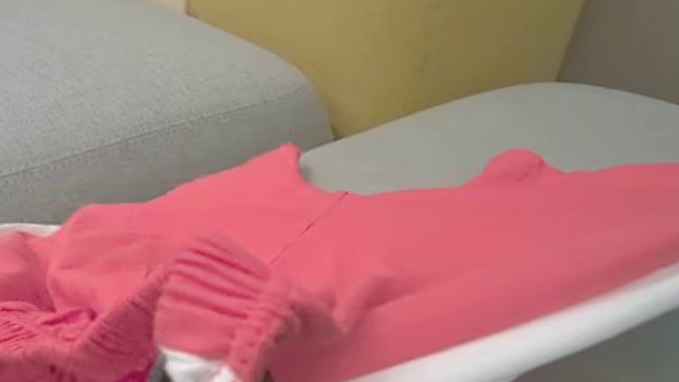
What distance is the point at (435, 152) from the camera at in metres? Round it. 0.44 meters
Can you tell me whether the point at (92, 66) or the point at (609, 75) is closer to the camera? the point at (92, 66)
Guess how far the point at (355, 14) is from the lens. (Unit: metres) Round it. 0.68 meters
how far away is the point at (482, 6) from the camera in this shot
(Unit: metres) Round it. 0.67 meters
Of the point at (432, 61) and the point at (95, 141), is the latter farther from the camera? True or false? false
